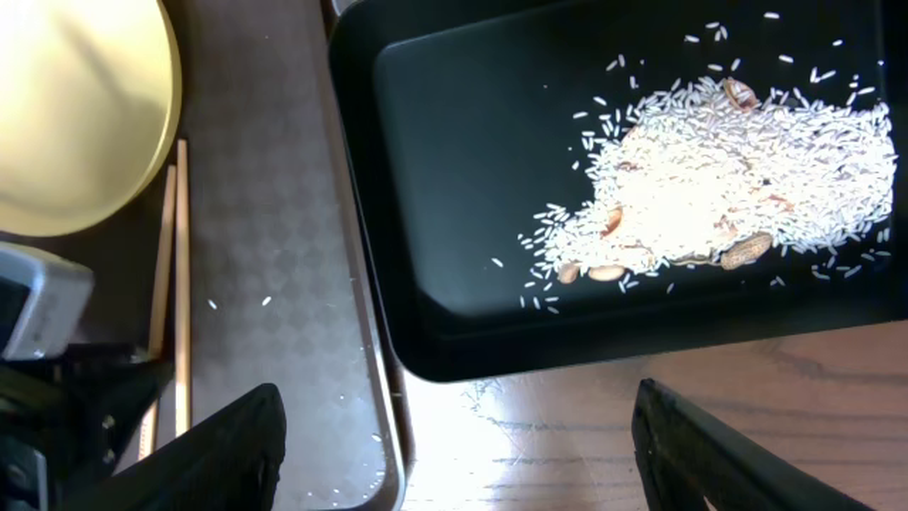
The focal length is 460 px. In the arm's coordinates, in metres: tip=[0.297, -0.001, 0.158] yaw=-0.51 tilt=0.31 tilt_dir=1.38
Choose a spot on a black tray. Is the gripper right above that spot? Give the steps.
Black tray: pixel (468, 75)
Where the gripper would land: (481, 276)
Error right in the picture: about -0.008 m
Error up in the picture: about 0.108 m
Picture right, in the arm's axes = (cos(yaw), sin(yaw)) = (cos(-0.51), sin(-0.51)) = (0.873, -0.488)
Picture up, in the arm's axes = (-sin(yaw), cos(yaw)) = (0.488, 0.873)
Move = error right * picture right + error up * picture up = -0.008 * (0.873, -0.488) + 0.108 * (0.488, 0.873) = (0.046, 0.098) m
New position = tip + move = (0.297, -0.001) + (0.046, 0.098) = (0.343, 0.097) m
Distance to move = sqrt(0.046^2 + 0.098^2) = 0.108 m
Lined up (within 0.02 m)? 0.108 >= 0.02, so no
